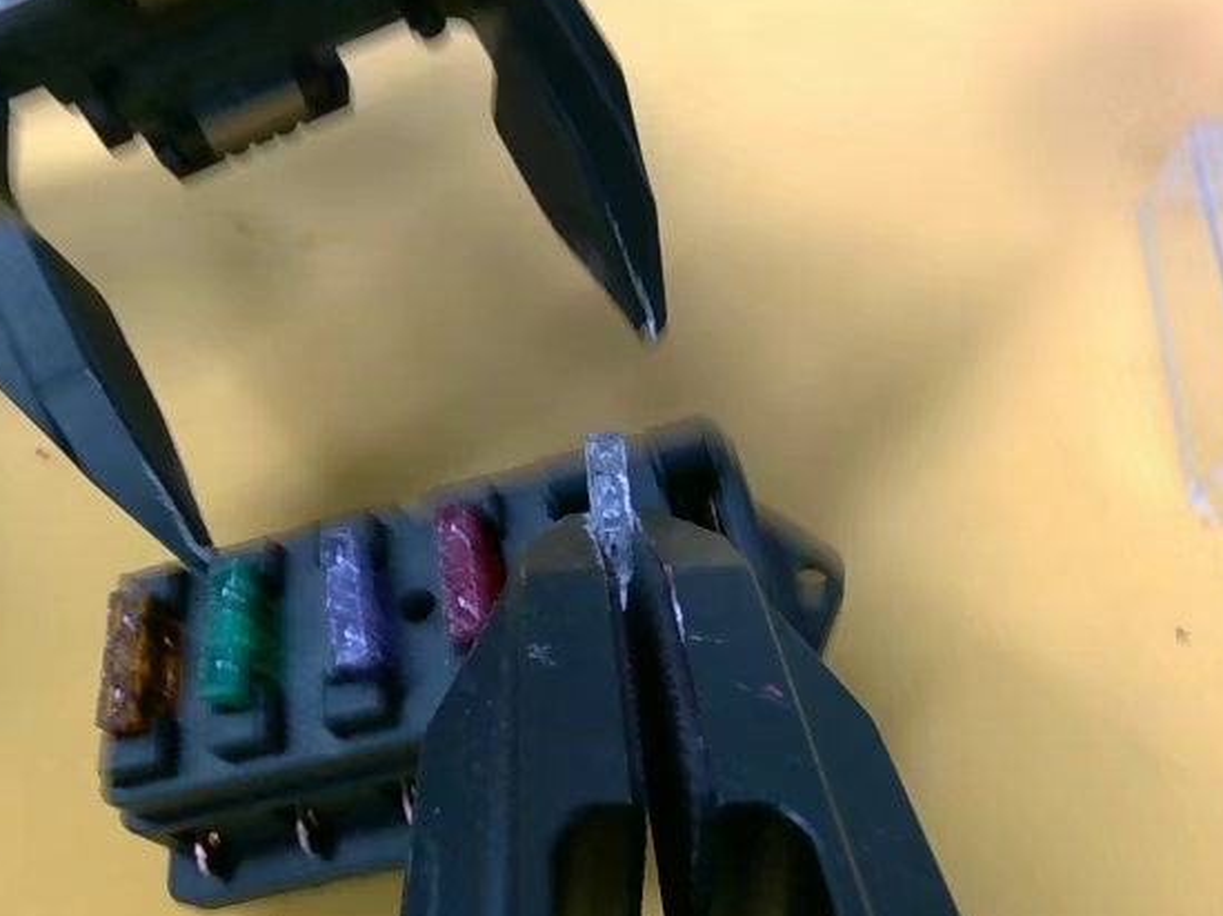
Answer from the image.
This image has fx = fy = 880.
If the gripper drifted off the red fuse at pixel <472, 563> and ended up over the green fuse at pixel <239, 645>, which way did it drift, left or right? Left.
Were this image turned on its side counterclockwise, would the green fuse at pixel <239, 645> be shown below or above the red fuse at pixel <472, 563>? Below.
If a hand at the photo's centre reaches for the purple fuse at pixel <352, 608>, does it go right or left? Left.
